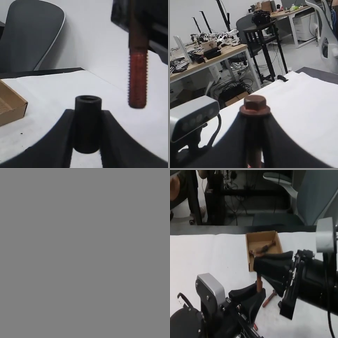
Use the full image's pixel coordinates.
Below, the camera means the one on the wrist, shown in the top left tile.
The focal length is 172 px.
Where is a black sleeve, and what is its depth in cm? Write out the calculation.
Location: (88, 126)
Endpoints: (87, 95), (87, 153)
Apparent span = 153 - 95 = 58 px
Real span: about 3.6 cm
Depth = focal length * real span / apparent span = 172 * 3.6 / 58 = 10.7 cm
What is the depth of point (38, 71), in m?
0.694
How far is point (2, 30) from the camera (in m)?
1.252
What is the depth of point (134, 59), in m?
0.081
